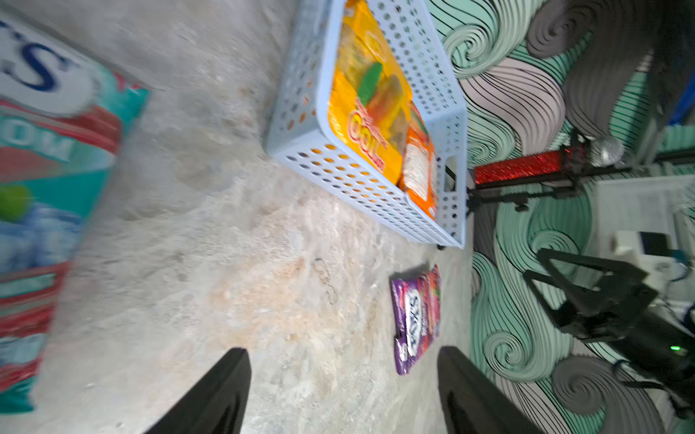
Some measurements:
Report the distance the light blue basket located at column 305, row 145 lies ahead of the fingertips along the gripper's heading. around 0.122 metres
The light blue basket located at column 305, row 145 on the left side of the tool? yep
